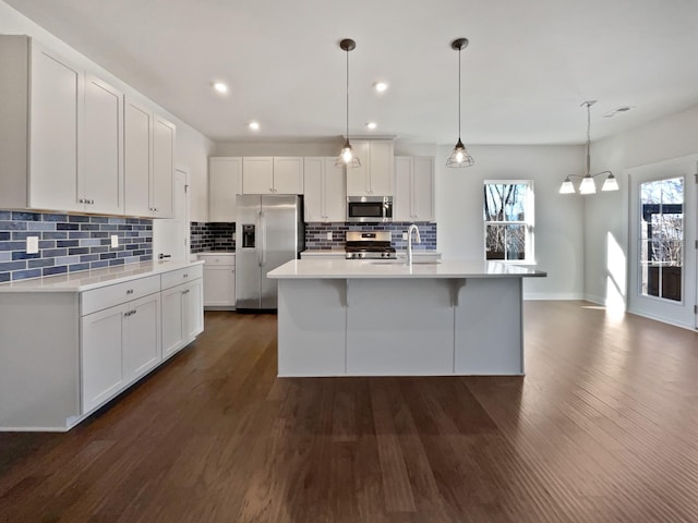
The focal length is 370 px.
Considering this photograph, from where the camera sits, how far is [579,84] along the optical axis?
3.62m

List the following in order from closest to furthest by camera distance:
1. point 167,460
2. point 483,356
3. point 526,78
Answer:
point 167,460, point 483,356, point 526,78

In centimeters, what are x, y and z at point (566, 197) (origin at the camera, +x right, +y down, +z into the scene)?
(358, -105, 611)

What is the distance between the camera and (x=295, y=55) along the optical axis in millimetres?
3047

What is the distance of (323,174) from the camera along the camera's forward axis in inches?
220

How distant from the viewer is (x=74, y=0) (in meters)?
2.36

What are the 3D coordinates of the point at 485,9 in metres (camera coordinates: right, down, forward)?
(0.90, -1.66, 2.43)

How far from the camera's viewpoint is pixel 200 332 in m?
3.90

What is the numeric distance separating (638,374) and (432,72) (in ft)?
10.00

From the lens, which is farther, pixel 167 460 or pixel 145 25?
pixel 145 25

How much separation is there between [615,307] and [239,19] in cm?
599

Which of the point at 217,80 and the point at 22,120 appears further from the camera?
the point at 217,80

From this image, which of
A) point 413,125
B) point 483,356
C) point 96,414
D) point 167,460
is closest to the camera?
point 167,460

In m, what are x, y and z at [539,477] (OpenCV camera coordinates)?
(0.87, 0.99, 1.69)

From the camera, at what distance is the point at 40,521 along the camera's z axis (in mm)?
1439

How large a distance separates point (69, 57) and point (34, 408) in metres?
2.66

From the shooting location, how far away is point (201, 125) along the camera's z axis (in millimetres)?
5012

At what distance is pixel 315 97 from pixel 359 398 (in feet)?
10.0

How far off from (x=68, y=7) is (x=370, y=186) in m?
3.81

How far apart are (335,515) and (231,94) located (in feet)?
12.6

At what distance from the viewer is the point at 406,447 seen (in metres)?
1.93

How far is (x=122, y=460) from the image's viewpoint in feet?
6.02

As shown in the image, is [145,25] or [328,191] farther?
[328,191]
